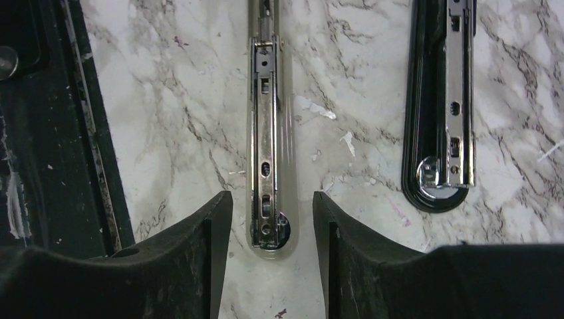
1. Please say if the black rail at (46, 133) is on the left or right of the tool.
Pretty sure it's left.
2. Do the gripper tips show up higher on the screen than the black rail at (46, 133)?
No.
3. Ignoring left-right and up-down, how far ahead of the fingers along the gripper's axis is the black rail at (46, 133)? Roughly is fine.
About 9 centimeters along the axis.
